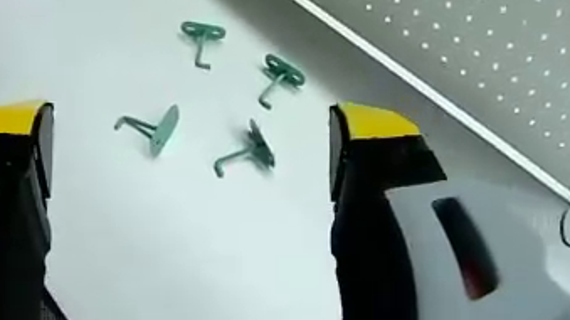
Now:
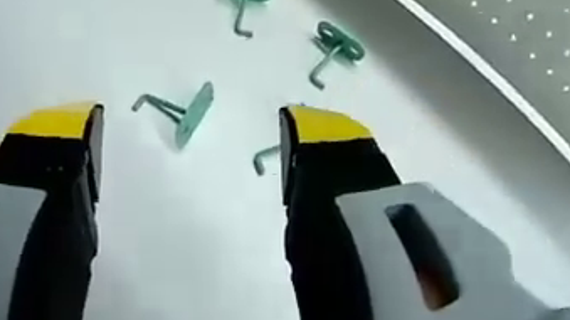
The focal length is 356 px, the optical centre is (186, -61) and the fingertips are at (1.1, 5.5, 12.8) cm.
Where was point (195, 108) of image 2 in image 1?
[164, 126]
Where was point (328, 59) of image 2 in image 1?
[274, 85]
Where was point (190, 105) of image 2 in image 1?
[160, 123]
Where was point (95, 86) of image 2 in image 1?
[80, 110]
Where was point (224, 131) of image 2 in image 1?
[189, 143]
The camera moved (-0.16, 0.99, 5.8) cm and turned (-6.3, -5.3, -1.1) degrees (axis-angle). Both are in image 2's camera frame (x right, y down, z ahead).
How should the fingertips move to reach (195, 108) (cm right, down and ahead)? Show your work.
Same point in image 1: (164, 126)
Lens distortion: too large to triangulate
Depth ≈ 19.8 cm
Right of the camera ≈ 0.6 cm
Down from the camera ≈ 10.2 cm
From the fingertips = (right, down, depth) − fingertips = (0.6, 10.2, 19.8) − (1.1, 5.5, 12.8) = (-0.5, 4.7, 7.0) cm
Would the fingertips close on that exact spot? no
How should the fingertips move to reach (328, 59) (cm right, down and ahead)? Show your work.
Same point in image 1: (274, 85)
Lens distortion: too large to triangulate
Depth ≈ 24.1 cm
Right of the camera ≈ 10.7 cm
Down from the camera ≈ 9.0 cm
From the fingertips = (right, down, depth) − fingertips = (10.7, 9.0, 24.1) − (1.1, 5.5, 12.8) = (9.6, 3.5, 11.3) cm
Would the fingertips close on that exact spot? no
